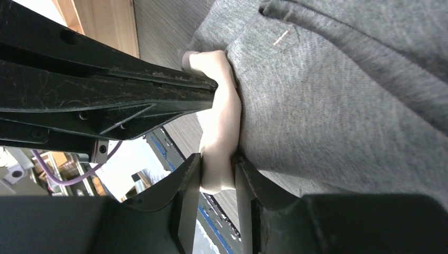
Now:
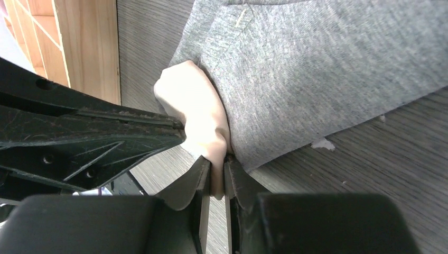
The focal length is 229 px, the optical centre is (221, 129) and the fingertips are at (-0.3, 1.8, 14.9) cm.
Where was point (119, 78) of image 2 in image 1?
[133, 9]
